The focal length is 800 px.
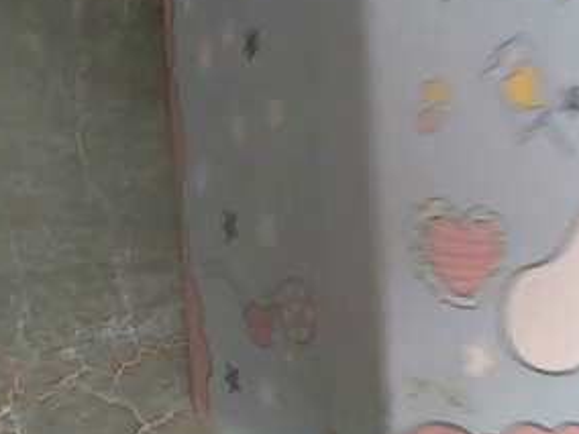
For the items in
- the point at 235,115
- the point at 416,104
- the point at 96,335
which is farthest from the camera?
the point at 96,335

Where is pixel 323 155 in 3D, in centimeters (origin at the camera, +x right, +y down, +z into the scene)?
(0.5, -0.9, 12.0)

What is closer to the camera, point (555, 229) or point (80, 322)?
point (555, 229)

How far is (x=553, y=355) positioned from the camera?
0.13m

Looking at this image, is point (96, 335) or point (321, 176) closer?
point (321, 176)

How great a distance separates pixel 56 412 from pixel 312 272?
69 millimetres

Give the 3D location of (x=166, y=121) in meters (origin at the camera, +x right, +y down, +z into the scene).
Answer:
(-0.025, -0.020, 0.175)

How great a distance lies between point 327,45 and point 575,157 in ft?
0.15

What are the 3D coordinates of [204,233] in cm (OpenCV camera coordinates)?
(-1.6, 0.3, 16.6)

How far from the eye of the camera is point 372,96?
11.0 cm

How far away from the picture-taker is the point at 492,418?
0.12 metres

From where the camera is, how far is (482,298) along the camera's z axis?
0.12 m

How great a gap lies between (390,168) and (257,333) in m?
0.05

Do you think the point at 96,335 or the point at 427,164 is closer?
the point at 427,164

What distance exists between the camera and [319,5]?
0.389 feet

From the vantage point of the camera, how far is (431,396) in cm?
11.6

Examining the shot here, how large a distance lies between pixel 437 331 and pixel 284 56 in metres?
0.05

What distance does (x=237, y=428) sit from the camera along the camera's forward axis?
6.30 inches

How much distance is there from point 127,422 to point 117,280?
3.0cm

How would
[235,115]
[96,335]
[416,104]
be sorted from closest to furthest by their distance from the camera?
1. [416,104]
2. [235,115]
3. [96,335]

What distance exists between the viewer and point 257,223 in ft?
0.47

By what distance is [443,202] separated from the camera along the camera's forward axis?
0.12m
